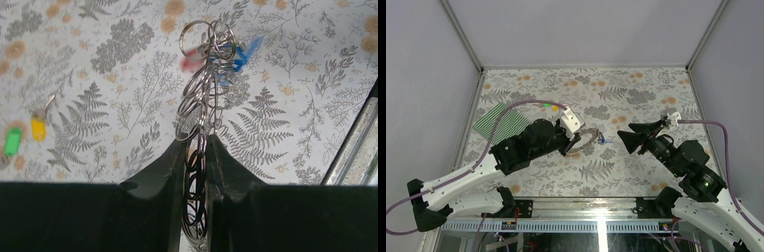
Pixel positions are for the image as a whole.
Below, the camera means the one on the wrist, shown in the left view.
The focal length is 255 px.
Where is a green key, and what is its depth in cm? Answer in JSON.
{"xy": [13, 141], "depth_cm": 43.4}
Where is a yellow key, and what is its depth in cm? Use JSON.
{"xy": [37, 128], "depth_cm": 43.8}
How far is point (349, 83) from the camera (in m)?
0.403
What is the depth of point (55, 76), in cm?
46.6
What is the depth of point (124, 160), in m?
0.407
